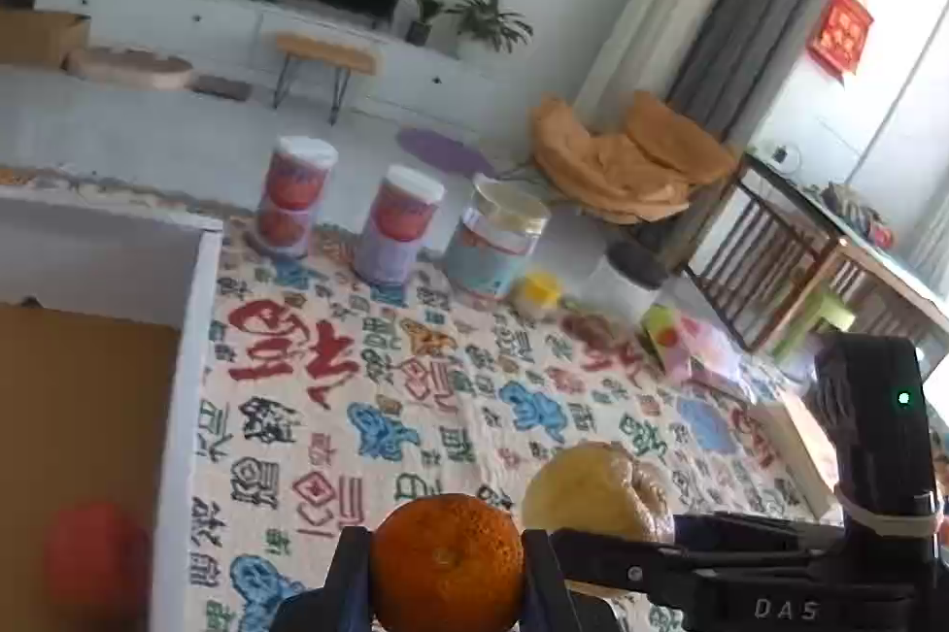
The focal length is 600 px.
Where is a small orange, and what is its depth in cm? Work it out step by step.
Position in the image: (445, 553)
Opposite edges: (371, 574), (523, 574)
Apparent size = 523 - 371 = 152 px
Real size ~ 2.8 cm
Distance = focal length * real size / apparent size = 600 * 2.8 / 152 = 11.1 cm
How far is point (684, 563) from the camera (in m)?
0.21
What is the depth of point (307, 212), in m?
0.56
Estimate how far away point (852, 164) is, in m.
2.36
